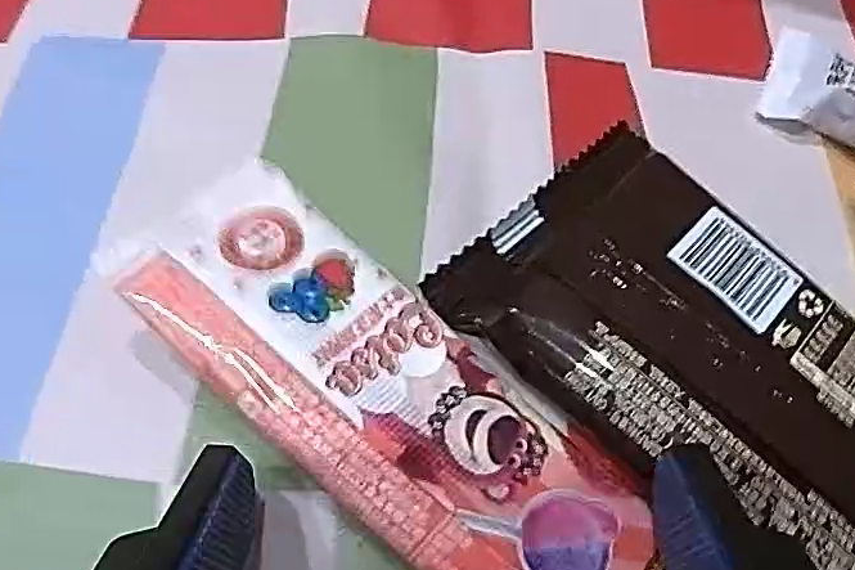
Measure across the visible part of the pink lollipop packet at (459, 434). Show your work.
Actual span ≈ 3.4 cm
Endpoints: (373, 530), (514, 375)
Apparent span = √((514 − 373)² + (530 − 375)²) = 210 px
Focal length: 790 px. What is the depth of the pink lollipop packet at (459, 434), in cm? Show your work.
Distance = focal length × actual span ÷ apparent span = 790 × 3.4 ÷ 210 = 12.8 cm
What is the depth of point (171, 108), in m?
0.175
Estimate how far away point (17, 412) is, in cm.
13.2
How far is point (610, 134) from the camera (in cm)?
16.1
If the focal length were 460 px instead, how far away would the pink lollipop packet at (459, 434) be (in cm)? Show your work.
Distance = focal length × actual span ÷ apparent span = 460 × 3.4 ÷ 210 = 7.4 cm
